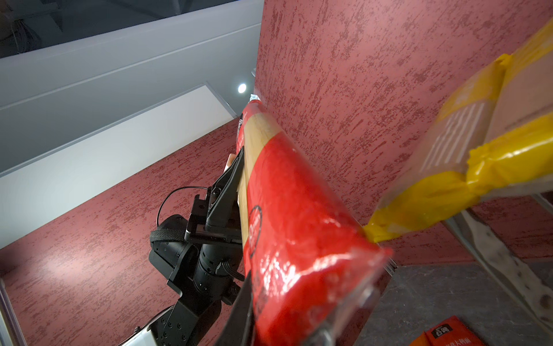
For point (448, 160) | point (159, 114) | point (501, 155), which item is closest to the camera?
point (501, 155)

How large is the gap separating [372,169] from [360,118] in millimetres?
171

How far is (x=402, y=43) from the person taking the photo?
0.416 meters

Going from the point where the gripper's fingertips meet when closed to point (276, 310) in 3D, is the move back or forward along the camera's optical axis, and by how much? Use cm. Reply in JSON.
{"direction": "back", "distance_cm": 3.5}

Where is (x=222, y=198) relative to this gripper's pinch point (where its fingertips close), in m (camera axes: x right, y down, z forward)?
(-0.051, -0.021, 0.105)

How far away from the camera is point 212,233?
21.4 cm

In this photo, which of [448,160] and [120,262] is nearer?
[448,160]

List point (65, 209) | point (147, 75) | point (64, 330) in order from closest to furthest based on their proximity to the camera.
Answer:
1. point (64, 330)
2. point (65, 209)
3. point (147, 75)

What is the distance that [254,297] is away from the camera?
0.068 m

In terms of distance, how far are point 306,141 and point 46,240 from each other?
957 mm

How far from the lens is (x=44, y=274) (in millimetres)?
595

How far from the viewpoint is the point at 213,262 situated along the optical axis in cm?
23.6

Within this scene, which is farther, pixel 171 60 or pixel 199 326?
pixel 171 60

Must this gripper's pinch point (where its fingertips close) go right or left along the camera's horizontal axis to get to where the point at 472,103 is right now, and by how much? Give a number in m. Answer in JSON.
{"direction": "right", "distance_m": 0.190}

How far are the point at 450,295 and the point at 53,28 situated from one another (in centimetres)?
248.3

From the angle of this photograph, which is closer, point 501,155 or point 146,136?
point 501,155

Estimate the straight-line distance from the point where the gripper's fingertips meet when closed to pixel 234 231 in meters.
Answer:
0.123

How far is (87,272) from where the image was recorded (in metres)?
0.618

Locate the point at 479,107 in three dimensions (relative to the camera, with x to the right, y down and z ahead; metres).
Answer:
(0.178, -0.049, 0.167)

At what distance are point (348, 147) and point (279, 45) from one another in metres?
0.401

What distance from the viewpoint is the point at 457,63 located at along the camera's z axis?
371 mm

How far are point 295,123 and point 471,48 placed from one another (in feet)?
1.772

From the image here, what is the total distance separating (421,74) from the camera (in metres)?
0.420

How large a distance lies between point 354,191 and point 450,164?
0.679 metres

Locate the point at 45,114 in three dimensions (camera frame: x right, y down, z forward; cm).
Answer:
(-159.9, -35.6, 136.3)

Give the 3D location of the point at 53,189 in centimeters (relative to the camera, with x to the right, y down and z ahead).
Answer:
(-81.9, 7.4, 72.3)

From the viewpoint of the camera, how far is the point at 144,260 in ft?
2.164
